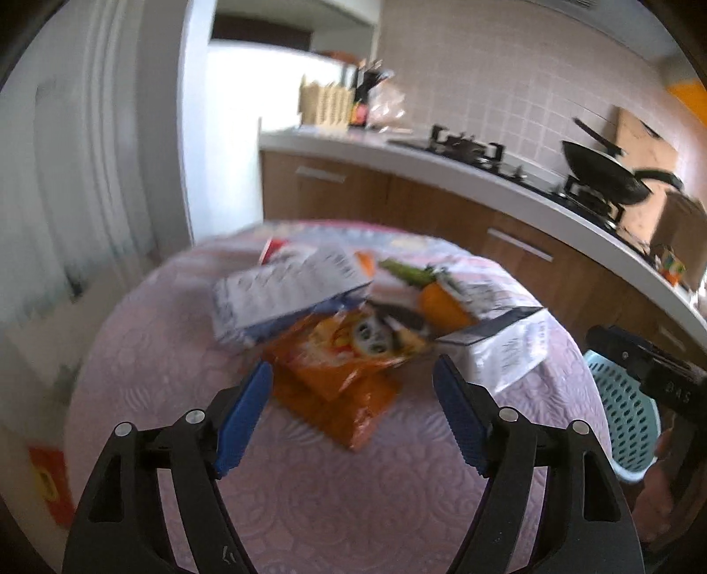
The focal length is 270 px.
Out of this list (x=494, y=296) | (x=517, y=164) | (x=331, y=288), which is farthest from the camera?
(x=517, y=164)

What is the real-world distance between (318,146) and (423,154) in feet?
0.787

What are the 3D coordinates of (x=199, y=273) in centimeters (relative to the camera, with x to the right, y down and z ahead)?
(-17.7, -2.2, 27.6)

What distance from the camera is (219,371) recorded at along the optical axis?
0.195 meters

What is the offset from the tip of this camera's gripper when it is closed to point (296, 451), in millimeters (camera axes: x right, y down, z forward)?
(-39, 74, 30)

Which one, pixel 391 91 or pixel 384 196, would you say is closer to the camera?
pixel 384 196

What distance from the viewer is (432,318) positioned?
10.21 inches

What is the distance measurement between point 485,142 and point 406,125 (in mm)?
314

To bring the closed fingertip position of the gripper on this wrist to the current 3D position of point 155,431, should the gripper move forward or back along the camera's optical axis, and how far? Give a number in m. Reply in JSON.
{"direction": "back", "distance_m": 0.068}

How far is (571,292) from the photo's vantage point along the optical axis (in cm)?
42.4

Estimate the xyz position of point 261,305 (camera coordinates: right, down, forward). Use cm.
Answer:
(-7.2, 1.0, 20.3)

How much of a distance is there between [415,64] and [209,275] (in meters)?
1.084

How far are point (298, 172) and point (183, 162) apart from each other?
11.55 inches

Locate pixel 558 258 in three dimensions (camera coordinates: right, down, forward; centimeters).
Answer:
(39.5, -6.4, 41.3)

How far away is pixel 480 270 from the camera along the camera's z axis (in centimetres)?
36.3

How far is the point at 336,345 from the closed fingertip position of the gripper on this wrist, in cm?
8.7

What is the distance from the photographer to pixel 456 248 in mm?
404

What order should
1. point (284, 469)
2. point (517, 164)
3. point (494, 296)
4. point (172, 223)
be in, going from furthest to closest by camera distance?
point (517, 164) → point (172, 223) → point (494, 296) → point (284, 469)

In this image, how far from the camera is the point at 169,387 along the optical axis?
0.565 feet

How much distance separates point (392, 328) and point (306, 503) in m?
0.152

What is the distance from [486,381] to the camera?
0.181 m

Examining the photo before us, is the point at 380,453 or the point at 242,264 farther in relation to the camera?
the point at 242,264

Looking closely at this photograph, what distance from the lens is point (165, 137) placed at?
0.456m

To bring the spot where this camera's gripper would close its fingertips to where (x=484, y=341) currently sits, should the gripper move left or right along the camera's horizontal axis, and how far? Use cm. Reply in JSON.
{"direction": "right", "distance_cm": 9.7}

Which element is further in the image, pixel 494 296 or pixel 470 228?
pixel 470 228

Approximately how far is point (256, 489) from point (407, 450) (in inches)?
4.32

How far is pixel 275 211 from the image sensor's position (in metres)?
0.756
